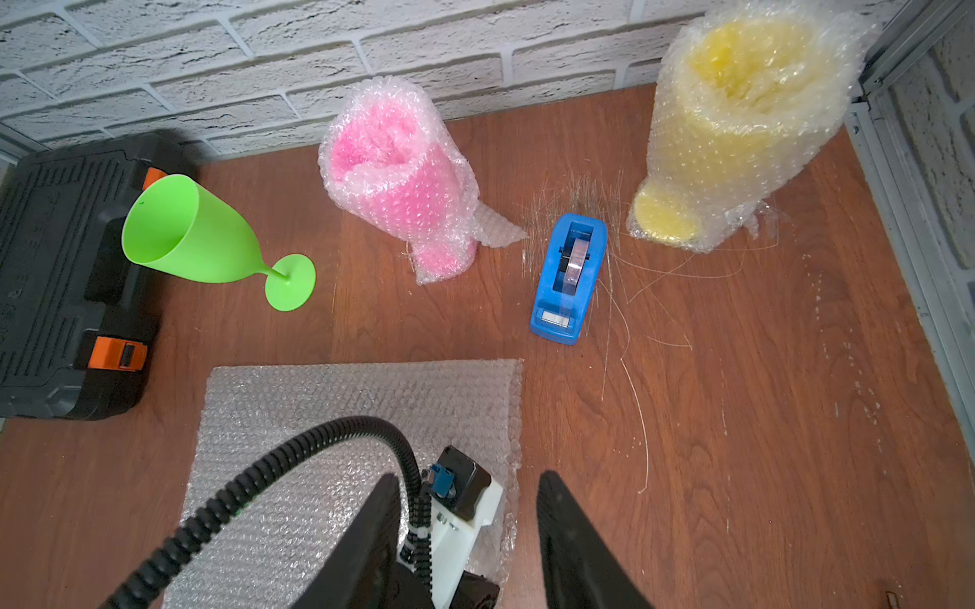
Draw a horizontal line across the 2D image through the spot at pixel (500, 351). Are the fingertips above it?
No.

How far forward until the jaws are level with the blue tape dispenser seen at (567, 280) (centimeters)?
Close to 24.6 centimeters.

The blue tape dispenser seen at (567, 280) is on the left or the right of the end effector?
For the blue tape dispenser seen at (567, 280), it's right.

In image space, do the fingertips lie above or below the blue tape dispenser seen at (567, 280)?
In the shot, the fingertips are below the blue tape dispenser seen at (567, 280).

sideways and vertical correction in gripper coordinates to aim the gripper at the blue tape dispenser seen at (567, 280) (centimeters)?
Aligning the claw with the blue tape dispenser seen at (567, 280) in the gripper's own frame takes 9.1 centimeters right and 4.6 centimeters down.

